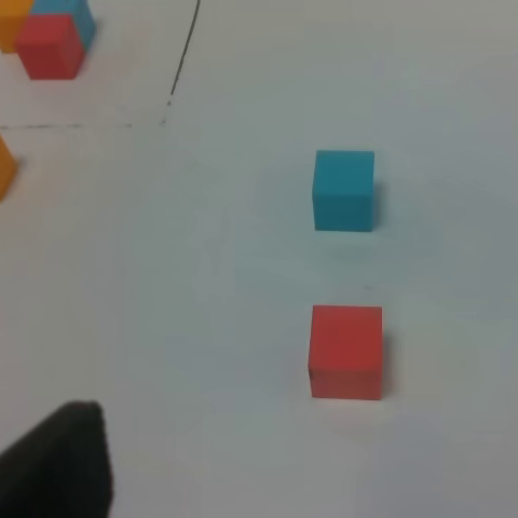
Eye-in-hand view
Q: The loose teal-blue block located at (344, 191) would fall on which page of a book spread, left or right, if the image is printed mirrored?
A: left
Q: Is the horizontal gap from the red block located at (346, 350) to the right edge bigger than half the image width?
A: no
